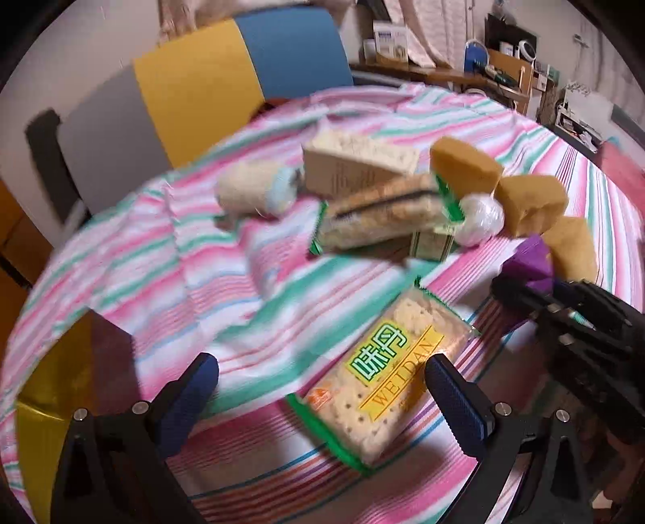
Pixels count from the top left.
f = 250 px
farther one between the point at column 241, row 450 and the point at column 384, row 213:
point at column 384, row 213
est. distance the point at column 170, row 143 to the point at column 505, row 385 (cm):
93.3
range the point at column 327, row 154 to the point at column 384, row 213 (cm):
7.8
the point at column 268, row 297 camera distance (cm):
16.8
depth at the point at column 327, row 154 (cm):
18.6
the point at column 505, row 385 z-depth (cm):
11.1
